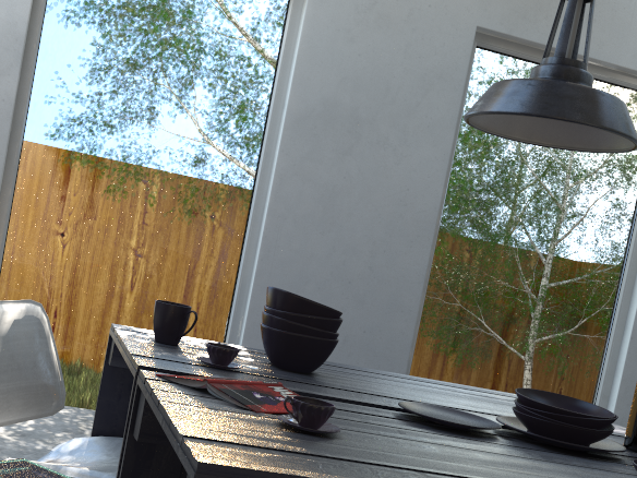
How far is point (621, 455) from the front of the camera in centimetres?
224

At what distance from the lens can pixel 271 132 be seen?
12.2ft

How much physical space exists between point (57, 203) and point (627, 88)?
7.95ft

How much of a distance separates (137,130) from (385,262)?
3.57 ft

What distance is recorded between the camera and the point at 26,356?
2.63 meters

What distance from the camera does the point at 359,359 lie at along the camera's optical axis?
3806 mm

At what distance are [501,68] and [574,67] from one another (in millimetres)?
1668

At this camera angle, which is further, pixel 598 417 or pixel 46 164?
pixel 46 164

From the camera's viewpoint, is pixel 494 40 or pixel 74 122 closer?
pixel 74 122

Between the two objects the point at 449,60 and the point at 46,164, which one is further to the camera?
the point at 449,60

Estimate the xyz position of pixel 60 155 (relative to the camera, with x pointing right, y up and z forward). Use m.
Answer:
(-0.96, 0.31, 3.54)

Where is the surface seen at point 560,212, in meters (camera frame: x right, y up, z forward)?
(1.02, 0.11, 4.12)

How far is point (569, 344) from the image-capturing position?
4154 mm

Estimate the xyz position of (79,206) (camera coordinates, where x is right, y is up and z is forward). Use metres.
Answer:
(-0.90, 0.12, 3.56)

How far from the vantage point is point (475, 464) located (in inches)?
67.8

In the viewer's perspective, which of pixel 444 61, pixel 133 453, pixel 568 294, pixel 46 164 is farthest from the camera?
pixel 568 294

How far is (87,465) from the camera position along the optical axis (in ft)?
7.93

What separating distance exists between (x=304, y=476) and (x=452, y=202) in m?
2.75

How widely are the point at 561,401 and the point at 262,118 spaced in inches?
72.9

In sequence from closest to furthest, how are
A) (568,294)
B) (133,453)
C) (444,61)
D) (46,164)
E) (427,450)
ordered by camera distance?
1. (427,450)
2. (133,453)
3. (46,164)
4. (444,61)
5. (568,294)

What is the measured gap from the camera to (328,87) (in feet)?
12.2

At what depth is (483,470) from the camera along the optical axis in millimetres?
1670

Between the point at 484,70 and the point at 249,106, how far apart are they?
0.99m
